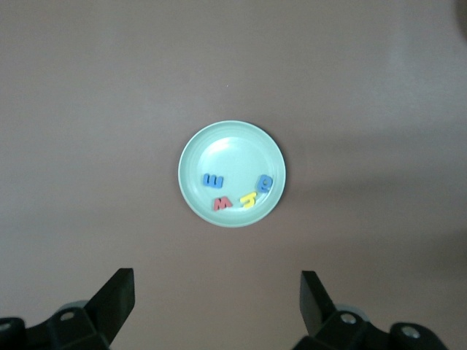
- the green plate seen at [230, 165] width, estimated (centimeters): 19.9
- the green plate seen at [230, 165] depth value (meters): 0.542
